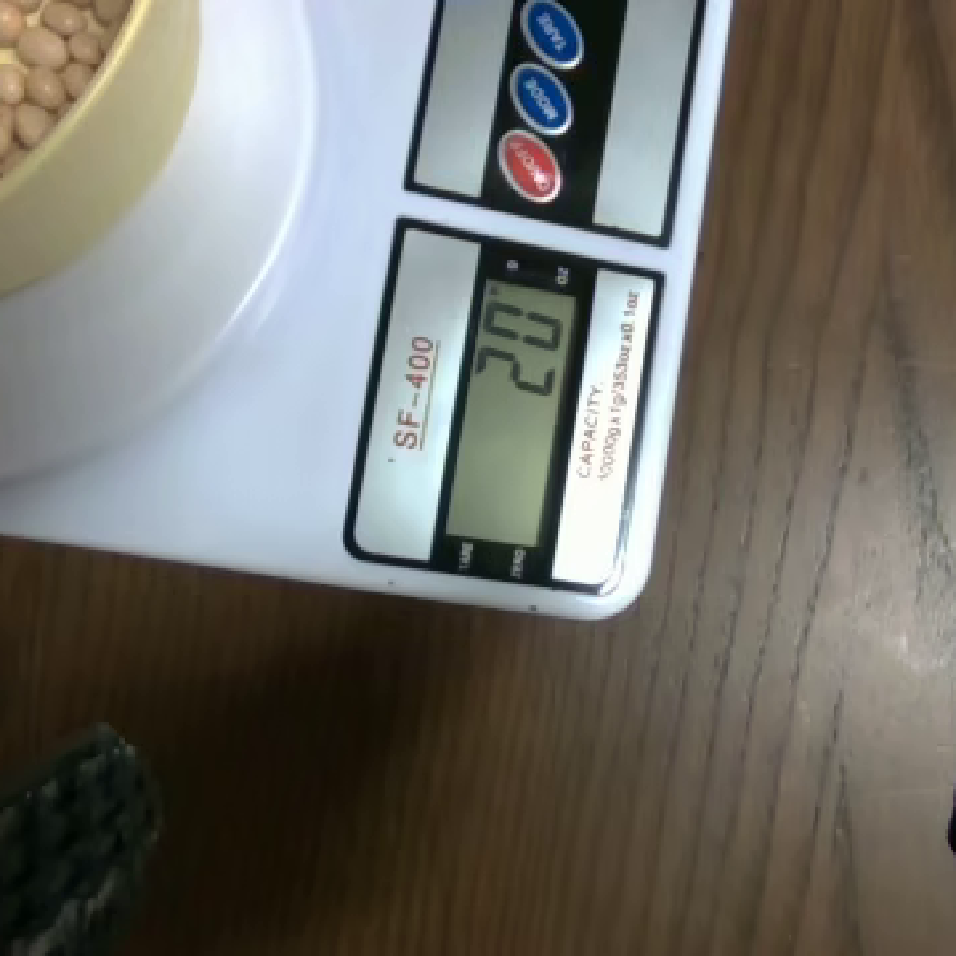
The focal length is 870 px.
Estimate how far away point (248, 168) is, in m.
0.158
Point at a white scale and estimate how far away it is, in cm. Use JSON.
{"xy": [327, 389], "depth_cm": 16.7}
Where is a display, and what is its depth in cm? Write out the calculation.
Position in the image: (516, 386)
Opposite edges: (491, 540), (531, 291)
Apparent size = √((531 − 491)² + (540 − 291)²) = 252 px
Actual size ≈ 5.1 cm
Distance = focal length × actual size / apparent size = 870 × 5.1 / 252 = 17.6 cm
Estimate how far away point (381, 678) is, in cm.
18.7
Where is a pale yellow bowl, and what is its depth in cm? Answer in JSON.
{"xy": [51, 211], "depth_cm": 12.1}
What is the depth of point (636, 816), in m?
0.188
